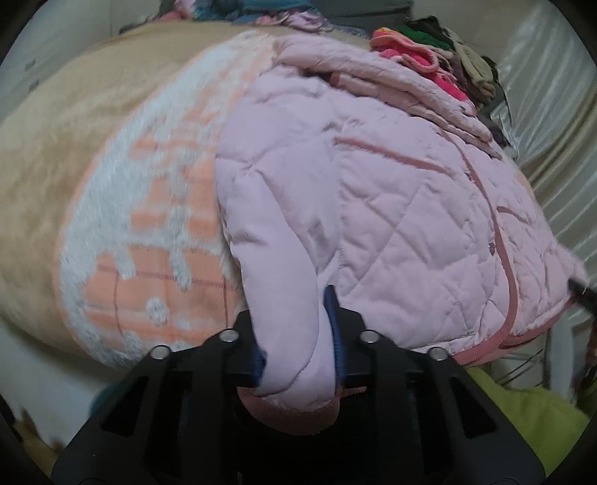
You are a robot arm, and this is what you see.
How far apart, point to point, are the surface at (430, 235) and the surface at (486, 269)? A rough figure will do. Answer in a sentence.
The distance from the surface at (430, 235) to the surface at (486, 269) is 9 cm.
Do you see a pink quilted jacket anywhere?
Yes.
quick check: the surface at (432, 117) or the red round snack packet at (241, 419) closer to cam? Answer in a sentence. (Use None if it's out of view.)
None
